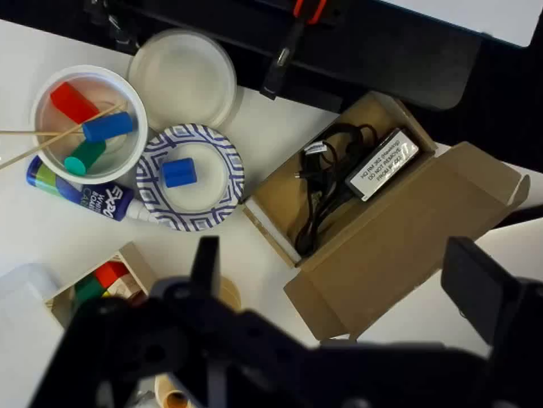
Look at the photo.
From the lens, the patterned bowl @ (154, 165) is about 60.0 centimeters away.
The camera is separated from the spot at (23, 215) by 60.3 centimeters.
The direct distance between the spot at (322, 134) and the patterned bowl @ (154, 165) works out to 25.0 centimeters.
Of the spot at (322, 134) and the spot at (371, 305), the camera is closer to the spot at (371, 305).
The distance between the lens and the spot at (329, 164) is 62.3 centimeters.
